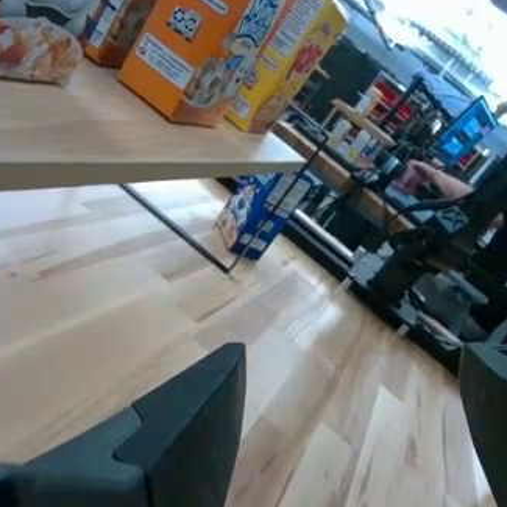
Say how far the tool tip is from the orange box at pixel column 117, row 21. (Unit: cm) Number only. 26.9
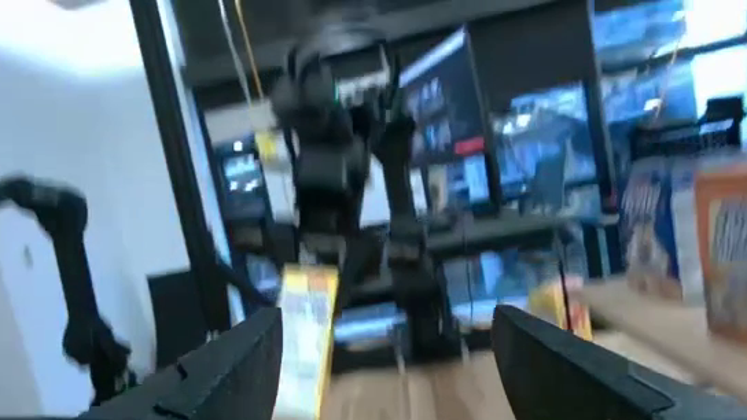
Say how far the tool tip is from the box at pixel column 740, row 191. (Unit: cm) Number only. 29.0
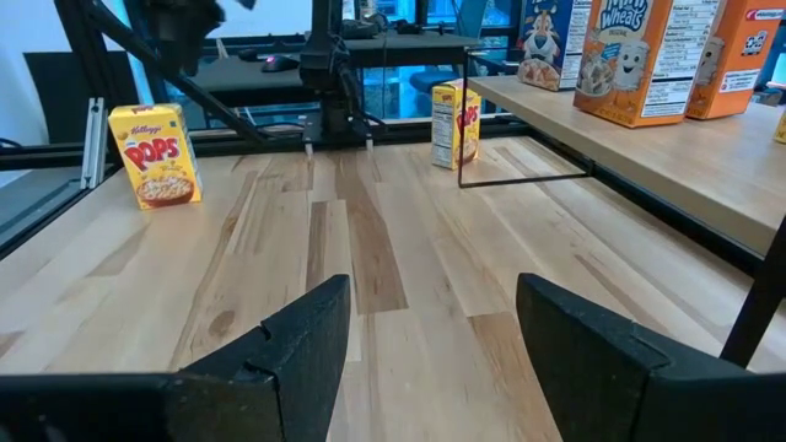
Say how far the tool tip is from the orange box at pixel column 725, row 92. (Unit: cm) Number only. 30.2
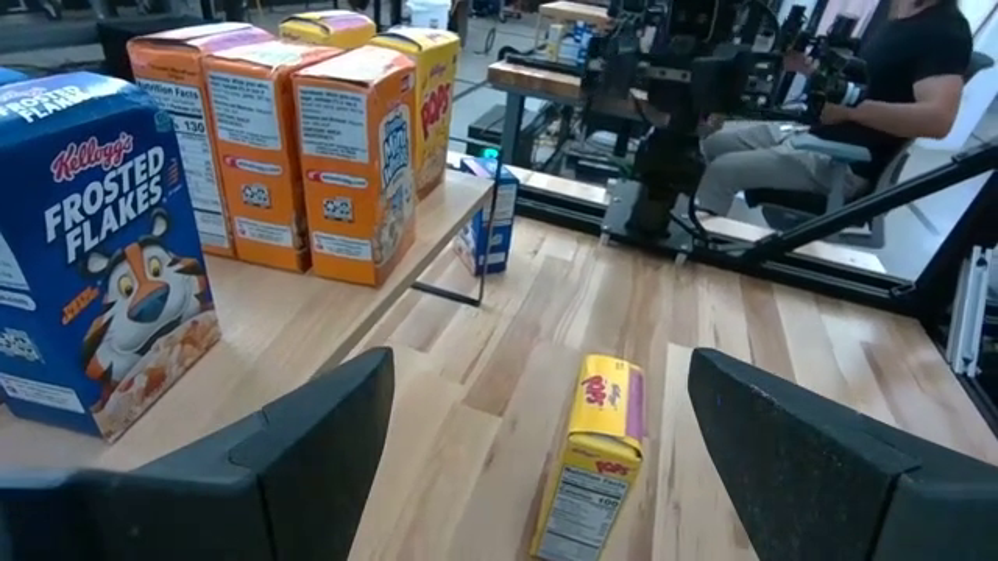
Say how far the tool tip is from the yellow box at pixel column 431, row 45. (Unit: cm) Number only. 31.3
